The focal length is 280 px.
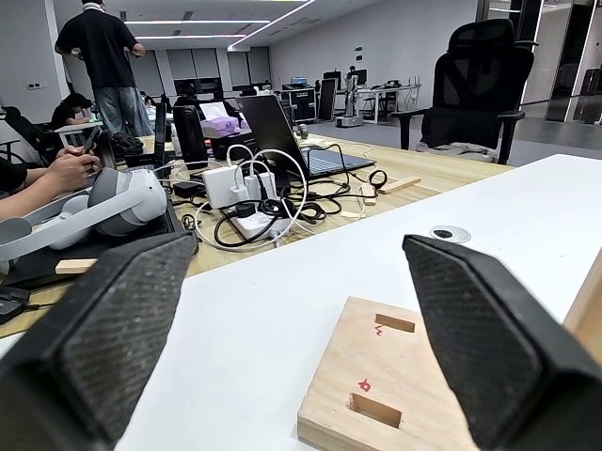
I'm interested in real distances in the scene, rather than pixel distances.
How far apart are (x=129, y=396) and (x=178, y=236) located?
0.144ft

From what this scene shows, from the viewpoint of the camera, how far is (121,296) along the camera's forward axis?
61 millimetres

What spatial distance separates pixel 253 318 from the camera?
328 millimetres

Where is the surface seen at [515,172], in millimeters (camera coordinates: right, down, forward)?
(548, -154, 721)

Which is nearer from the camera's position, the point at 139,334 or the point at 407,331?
the point at 139,334

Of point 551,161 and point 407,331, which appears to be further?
point 551,161

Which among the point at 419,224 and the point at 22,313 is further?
the point at 419,224

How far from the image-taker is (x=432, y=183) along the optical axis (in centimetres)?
71.3

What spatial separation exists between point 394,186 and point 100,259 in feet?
2.31

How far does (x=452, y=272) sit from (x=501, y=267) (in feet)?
0.03

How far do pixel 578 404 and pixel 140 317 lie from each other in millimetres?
84

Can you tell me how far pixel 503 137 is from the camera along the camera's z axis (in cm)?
147.3

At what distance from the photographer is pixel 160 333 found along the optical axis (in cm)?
7.5

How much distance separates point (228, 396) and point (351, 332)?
0.12 meters

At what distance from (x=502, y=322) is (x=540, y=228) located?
53.7 cm

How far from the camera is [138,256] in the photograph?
0.222ft

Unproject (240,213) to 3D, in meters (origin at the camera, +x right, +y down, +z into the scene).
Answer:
(-0.114, -0.038, 0.545)

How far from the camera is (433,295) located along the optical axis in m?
0.08

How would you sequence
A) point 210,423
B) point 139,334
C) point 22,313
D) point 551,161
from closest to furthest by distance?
point 139,334, point 210,423, point 22,313, point 551,161

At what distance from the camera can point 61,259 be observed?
43.3 cm

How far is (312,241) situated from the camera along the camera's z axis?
47.5cm

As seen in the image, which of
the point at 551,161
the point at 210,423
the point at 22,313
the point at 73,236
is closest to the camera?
the point at 210,423

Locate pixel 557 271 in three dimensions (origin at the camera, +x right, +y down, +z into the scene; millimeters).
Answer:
(326, 48, 360)
